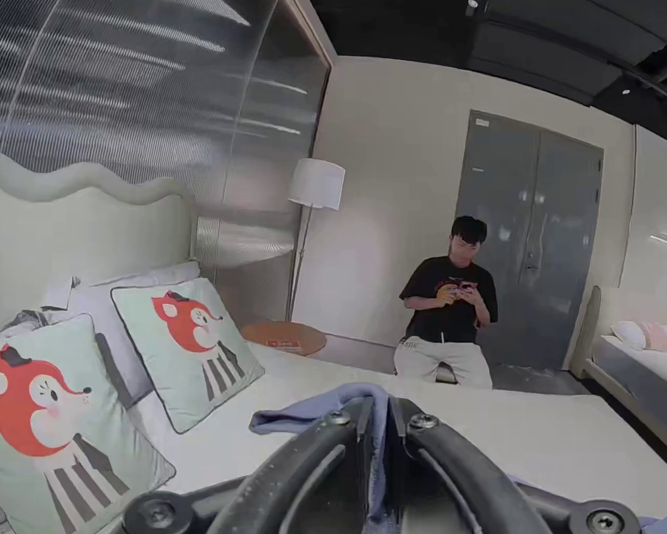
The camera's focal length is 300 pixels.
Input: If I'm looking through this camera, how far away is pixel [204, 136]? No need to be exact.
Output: 4 feet
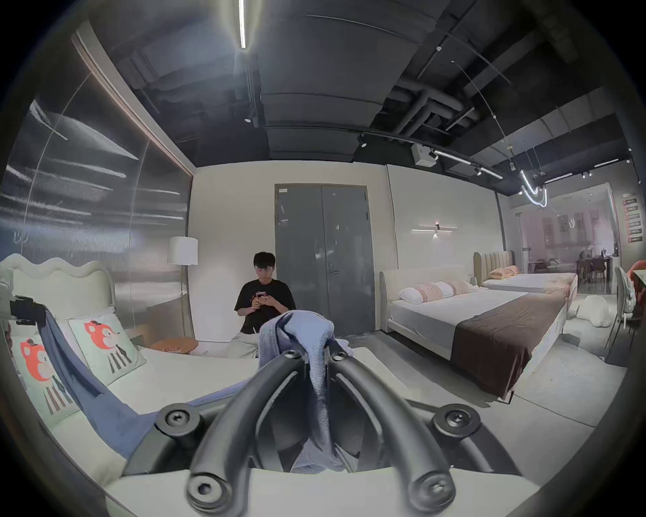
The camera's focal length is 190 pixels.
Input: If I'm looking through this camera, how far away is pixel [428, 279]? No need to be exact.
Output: 9 feet
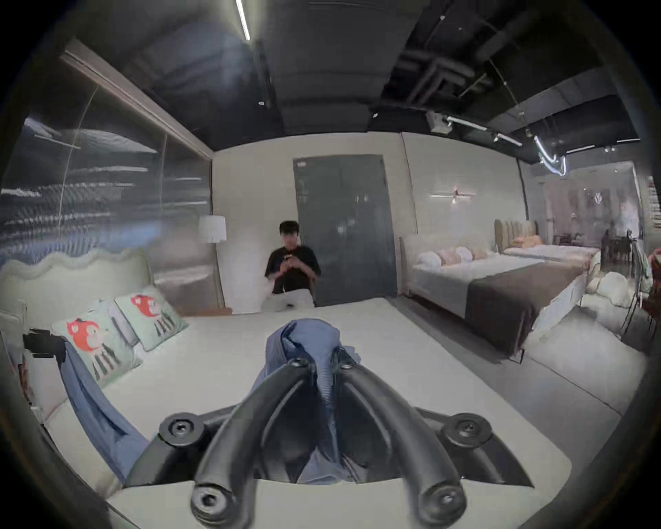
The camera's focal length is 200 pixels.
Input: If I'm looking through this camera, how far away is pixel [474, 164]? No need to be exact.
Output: 10 feet
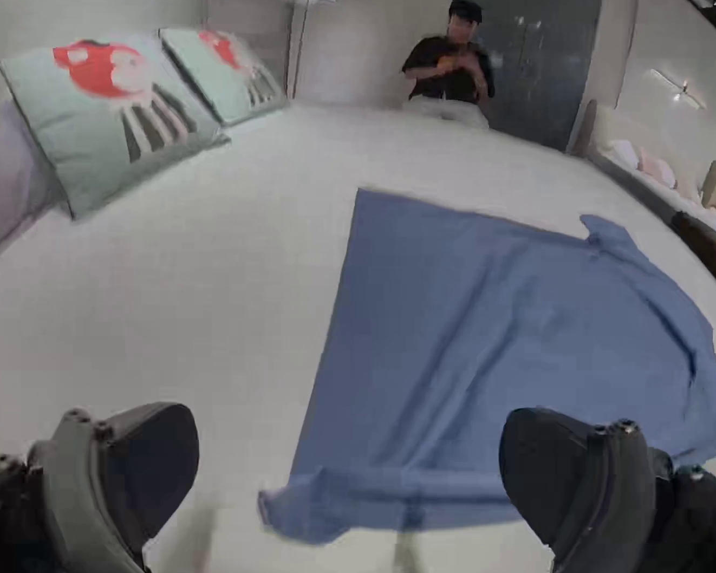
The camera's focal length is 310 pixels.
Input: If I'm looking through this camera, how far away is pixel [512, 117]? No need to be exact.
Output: 8 feet
